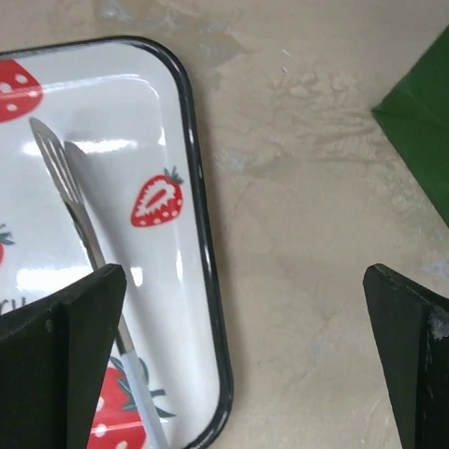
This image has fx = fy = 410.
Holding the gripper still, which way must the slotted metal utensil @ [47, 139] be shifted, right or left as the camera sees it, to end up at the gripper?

right

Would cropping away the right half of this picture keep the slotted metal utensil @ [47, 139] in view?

yes

